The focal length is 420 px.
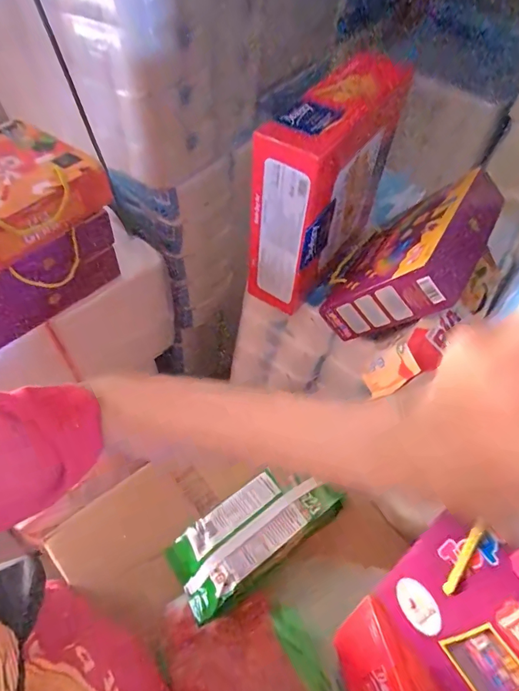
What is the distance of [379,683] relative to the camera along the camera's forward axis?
0.391 m

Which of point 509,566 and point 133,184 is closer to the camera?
point 509,566

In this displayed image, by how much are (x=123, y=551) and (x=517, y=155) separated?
138.9 cm

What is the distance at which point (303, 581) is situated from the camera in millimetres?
591

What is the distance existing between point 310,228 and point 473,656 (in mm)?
458

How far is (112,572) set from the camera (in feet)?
1.960

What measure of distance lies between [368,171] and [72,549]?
701 millimetres

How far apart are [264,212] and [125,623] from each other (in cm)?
56.5

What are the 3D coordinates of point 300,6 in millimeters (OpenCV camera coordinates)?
(75, -616, 769)

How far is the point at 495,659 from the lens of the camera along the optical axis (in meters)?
0.240

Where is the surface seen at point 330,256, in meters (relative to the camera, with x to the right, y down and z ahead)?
(0.110, -0.138, 0.655)

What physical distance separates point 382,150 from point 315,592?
2.127 ft

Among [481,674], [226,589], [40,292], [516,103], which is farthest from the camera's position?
[516,103]

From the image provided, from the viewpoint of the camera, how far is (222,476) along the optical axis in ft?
2.231

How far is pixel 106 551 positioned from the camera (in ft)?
2.016

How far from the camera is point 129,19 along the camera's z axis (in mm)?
660

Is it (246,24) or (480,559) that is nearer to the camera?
(480,559)

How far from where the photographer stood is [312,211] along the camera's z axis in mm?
543

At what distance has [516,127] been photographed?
1163 millimetres

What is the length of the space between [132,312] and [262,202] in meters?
0.412

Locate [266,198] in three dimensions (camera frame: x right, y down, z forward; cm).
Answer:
(0.8, -18.3, 53.0)

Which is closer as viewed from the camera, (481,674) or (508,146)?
(481,674)

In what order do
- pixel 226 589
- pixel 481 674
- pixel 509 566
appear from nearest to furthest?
1. pixel 509 566
2. pixel 481 674
3. pixel 226 589
